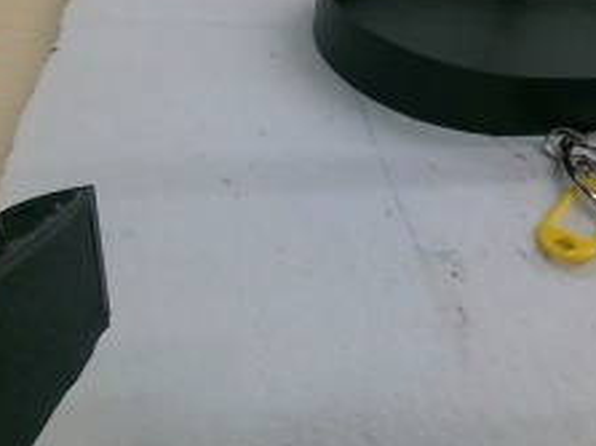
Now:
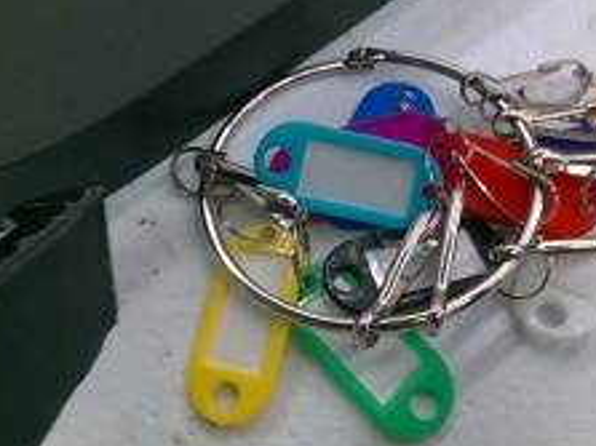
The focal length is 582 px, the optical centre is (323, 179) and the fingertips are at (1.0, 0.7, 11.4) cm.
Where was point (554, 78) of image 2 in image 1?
out of view
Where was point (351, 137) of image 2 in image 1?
out of view
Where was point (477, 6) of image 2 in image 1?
out of view
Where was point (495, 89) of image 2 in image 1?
out of view
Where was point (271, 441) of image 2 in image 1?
[585, 283]
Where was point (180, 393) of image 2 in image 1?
[529, 235]
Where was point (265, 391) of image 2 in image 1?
[591, 251]
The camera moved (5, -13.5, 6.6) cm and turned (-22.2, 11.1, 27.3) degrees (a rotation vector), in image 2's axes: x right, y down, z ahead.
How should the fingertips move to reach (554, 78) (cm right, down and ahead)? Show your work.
In image 1: out of view, so can't triangulate
Depth by eye ≈ 17.6 cm
Right of the camera = (x - centre x) · depth / focal length = (554 - 323) · 17.6 / 582 = 7.0 cm
Down from the camera = (y - centre y) · depth / focal length = (78 - 179) · 17.6 / 582 = -3.1 cm
From the fingertips = (right, down, depth) - fingertips = (7.0, -3.1, 17.6) - (1.0, 0.7, 11.4) = (6.0, -3.8, 6.2) cm
Is that point where the fingertips would close? no
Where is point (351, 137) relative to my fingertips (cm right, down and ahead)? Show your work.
In image 1: out of view, so can't triangulate
Depth by eye ≈ 14.6 cm
Right of the camera = (x - centre x) · depth / focal length = (351 - 323) · 14.6 / 582 = 0.7 cm
Down from the camera = (y - centre y) · depth / focal length = (137 - 179) · 14.6 / 582 = -1.1 cm
From the fingertips = (right, down, depth) - fingertips = (0.7, -1.1, 14.6) - (1.0, 0.7, 11.4) = (-0.3, -1.8, 3.2) cm
Is that point where the fingertips would close? no
